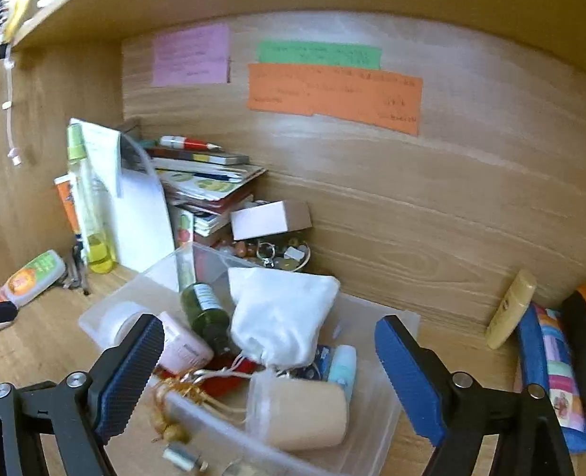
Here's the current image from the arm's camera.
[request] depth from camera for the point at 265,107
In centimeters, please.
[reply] 33.6 cm
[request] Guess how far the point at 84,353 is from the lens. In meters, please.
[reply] 0.243 m
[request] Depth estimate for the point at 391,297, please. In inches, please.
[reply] 14.7 in
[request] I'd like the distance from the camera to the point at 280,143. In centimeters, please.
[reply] 35.1 cm
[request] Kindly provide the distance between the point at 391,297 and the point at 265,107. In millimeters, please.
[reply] 293 mm
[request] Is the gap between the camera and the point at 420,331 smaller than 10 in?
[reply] no
